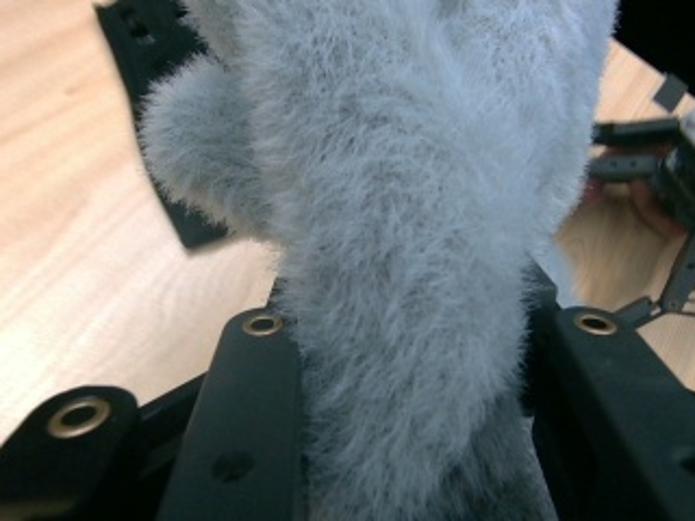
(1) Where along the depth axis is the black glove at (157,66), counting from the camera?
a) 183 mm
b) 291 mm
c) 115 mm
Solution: b)
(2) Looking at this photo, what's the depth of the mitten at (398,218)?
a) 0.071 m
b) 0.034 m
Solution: a)
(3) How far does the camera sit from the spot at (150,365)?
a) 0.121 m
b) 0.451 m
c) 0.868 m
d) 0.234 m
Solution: d)
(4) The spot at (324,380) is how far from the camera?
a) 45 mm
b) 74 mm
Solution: b)
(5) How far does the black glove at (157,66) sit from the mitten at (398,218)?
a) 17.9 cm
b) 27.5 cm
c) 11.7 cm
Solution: b)
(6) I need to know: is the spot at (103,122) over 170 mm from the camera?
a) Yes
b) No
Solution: a)
